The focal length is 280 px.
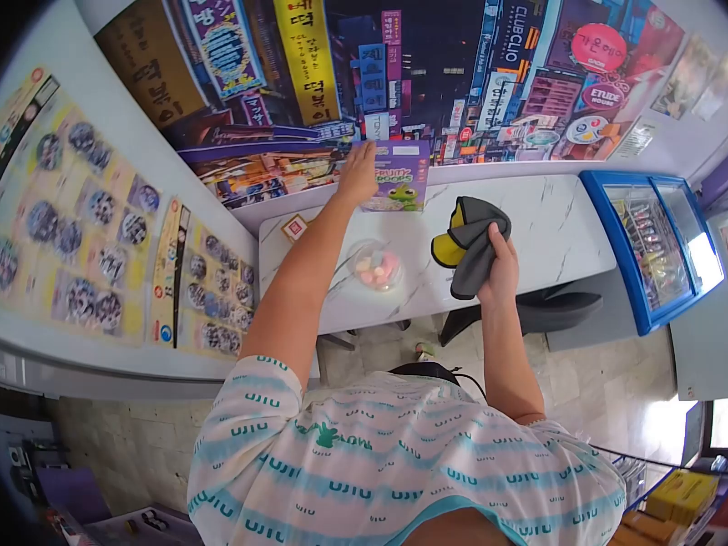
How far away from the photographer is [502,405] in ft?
1.177

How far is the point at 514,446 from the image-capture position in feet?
0.626

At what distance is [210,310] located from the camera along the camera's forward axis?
0.577 m

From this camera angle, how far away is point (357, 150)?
0.547 m

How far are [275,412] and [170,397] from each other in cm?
40.4

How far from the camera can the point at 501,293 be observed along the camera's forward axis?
365mm

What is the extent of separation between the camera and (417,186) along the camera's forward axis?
0.708m

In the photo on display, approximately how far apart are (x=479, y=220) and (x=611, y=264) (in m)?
0.750

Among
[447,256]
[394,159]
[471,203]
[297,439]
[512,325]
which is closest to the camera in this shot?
[297,439]

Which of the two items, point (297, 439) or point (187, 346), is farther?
point (187, 346)

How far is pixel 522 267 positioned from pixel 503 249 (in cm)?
46.8

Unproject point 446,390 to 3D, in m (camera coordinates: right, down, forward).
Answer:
(0.119, 0.174, 0.374)

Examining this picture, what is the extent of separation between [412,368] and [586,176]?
102.1cm

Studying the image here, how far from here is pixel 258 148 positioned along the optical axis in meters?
0.604

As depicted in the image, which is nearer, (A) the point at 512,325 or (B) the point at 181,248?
(A) the point at 512,325

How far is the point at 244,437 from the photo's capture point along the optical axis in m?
0.171

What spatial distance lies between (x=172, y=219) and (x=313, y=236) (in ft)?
1.171

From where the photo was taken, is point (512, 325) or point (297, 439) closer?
point (297, 439)

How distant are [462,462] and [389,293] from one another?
22.70 inches

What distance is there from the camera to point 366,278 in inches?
28.03

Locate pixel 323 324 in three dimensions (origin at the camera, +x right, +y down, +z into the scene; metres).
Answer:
(-0.117, 0.147, 0.790)

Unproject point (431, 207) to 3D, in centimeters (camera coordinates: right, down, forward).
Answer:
(20.5, -20.5, 83.5)

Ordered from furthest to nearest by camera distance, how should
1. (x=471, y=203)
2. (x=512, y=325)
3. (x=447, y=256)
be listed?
1. (x=447, y=256)
2. (x=471, y=203)
3. (x=512, y=325)
